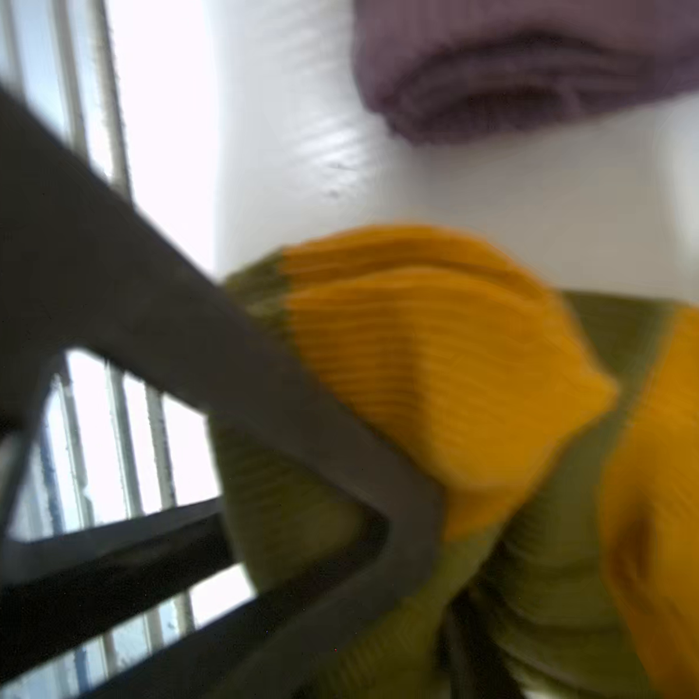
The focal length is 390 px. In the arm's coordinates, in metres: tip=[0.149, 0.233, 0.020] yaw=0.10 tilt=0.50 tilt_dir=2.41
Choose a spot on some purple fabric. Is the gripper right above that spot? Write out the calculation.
Purple fabric: pixel (467, 69)
Going straight down, the gripper lands at: (386, 525)
Error right in the image ≈ 0.022 m
Error up in the image ≈ 0.098 m
Image right, in the arm's axes = (cos(yaw), sin(yaw)) = (cos(0.10), sin(0.10)) = (0.995, 0.100)
Image up, in the arm's axes = (-sin(yaw), cos(yaw)) = (-0.100, 0.995)
Move = error right × image right + error up × image up = 0.022 × (0.995, 0.100) + 0.098 × (-0.100, 0.995) = (0.012, 0.100) m
Target = tip + move = (0.149, 0.233) + (0.012, 0.100) = (0.161, 0.333) m
Length of the move = √(0.012² + 0.100²) = 0.101 m
Lined up (within 0.02 m)? 0.101 ≥ 0.02, so no
